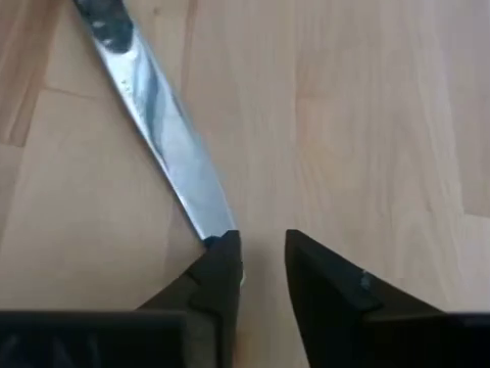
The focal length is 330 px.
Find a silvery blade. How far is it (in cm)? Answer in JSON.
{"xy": [153, 105], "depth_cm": 11.5}
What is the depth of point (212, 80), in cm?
12.7
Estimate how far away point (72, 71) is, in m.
0.110
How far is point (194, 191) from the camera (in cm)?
11.2
